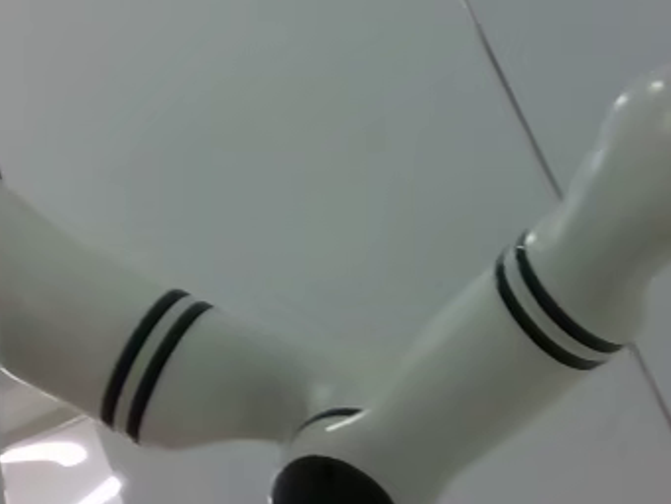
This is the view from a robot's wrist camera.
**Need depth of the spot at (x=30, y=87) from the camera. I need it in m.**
approx. 0.987 m

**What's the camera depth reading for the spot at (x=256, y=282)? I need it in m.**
approx. 0.936 m

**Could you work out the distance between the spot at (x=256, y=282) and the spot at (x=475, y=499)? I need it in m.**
approx. 0.236 m

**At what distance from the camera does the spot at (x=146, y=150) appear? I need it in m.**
approx. 0.964 m

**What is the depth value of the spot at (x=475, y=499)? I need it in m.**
approx. 0.892 m

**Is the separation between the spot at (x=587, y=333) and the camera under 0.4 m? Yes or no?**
no

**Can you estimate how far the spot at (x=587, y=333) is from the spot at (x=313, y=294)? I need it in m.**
approx. 0.439 m

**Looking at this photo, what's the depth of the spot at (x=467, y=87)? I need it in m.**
approx. 0.924 m

